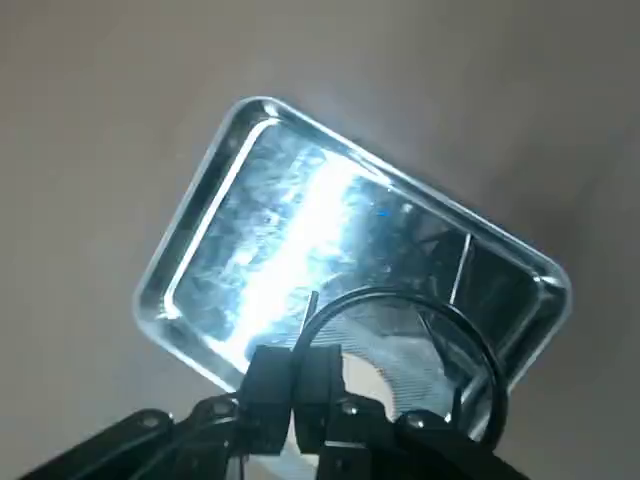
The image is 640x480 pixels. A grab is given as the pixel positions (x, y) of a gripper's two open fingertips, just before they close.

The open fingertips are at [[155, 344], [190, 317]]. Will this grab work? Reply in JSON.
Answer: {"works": true}

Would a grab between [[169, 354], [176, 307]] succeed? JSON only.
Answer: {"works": false, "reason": "off_balance"}

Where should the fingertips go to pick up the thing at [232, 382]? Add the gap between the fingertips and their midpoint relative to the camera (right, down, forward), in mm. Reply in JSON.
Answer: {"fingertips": [[320, 174], [356, 109]], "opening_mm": 51, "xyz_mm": [11, -72, 274]}

